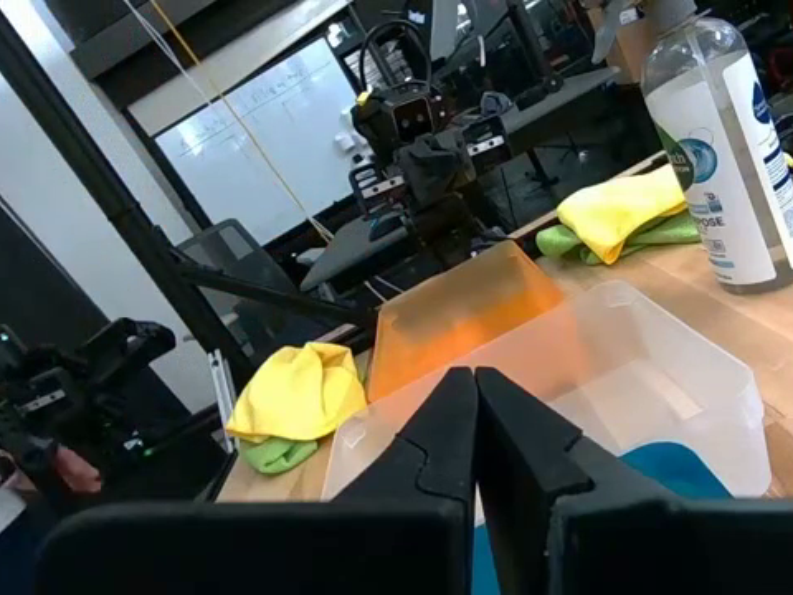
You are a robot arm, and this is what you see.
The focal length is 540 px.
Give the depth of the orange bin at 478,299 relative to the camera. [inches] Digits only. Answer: 23.3
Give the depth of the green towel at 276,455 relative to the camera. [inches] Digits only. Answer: 23.0
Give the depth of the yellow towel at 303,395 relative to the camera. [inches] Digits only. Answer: 23.9
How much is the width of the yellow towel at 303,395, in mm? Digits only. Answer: 141
